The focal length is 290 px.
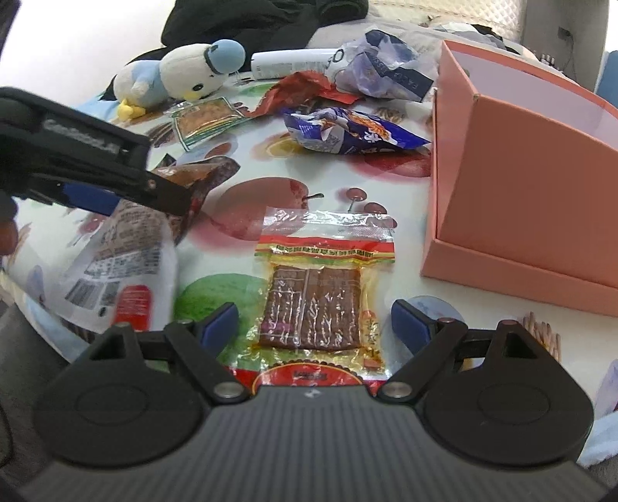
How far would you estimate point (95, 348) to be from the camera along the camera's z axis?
61mm

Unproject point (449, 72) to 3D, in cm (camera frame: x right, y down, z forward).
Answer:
(11.3, -13.9, 19.0)

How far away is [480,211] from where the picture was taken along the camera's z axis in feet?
0.42

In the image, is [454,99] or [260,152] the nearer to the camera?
[454,99]

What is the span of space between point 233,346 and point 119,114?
19.01 inches

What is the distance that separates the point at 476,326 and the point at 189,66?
51.0 cm

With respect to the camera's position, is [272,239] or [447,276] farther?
[272,239]

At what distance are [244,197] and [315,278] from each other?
0.11 meters

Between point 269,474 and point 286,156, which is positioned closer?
point 269,474

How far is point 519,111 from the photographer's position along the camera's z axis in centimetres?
8.8

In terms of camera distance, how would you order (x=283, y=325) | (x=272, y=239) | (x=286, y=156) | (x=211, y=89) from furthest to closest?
(x=211, y=89) → (x=286, y=156) → (x=272, y=239) → (x=283, y=325)

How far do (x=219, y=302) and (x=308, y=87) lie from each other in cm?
32.5

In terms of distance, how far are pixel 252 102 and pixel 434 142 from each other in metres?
0.29

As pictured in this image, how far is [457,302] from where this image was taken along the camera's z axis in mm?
160

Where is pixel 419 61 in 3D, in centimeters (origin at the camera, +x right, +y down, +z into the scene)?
(14.4, -24.3, 31.9)

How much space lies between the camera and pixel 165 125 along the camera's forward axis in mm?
385

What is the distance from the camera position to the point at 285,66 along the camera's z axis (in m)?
0.47

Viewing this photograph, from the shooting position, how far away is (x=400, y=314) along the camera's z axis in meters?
0.12

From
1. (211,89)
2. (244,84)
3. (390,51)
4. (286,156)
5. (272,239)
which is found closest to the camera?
(272,239)

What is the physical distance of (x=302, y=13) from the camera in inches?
23.14

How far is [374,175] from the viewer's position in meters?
0.26

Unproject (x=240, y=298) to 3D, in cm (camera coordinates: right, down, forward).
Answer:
(-4.4, 3.6, 16.6)

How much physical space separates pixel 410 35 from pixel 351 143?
1.730ft
